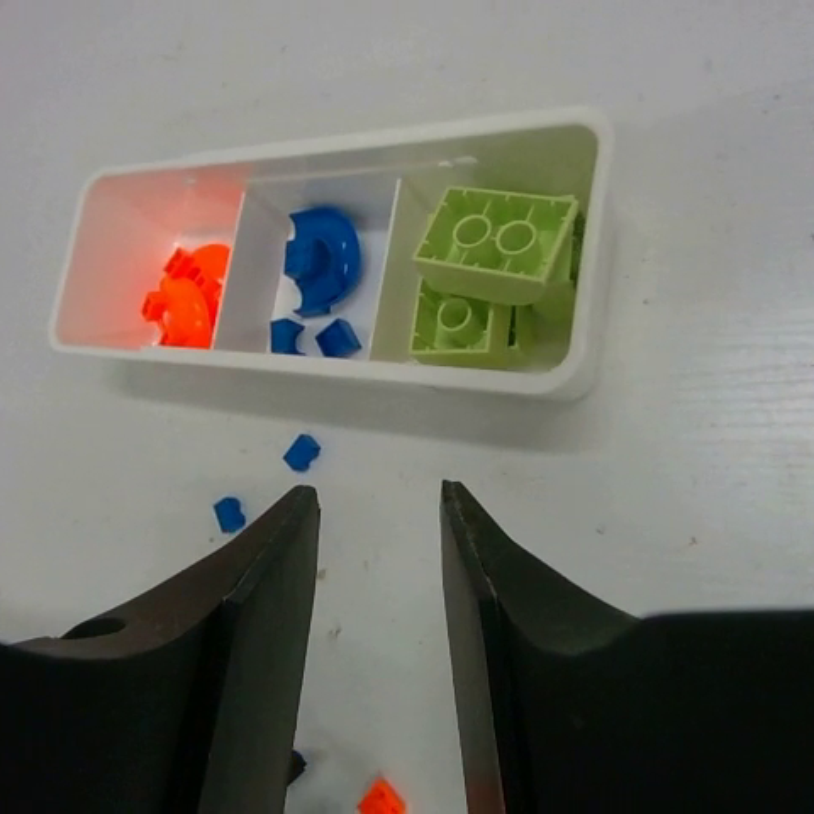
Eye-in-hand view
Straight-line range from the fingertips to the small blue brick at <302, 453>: 176 millimeters.
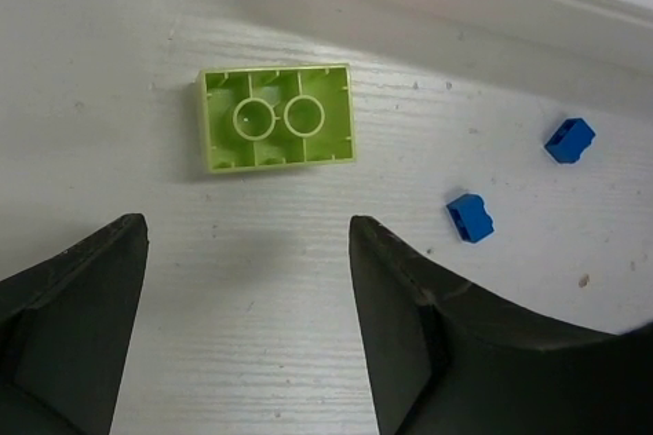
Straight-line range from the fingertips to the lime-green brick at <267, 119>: 36 millimeters.
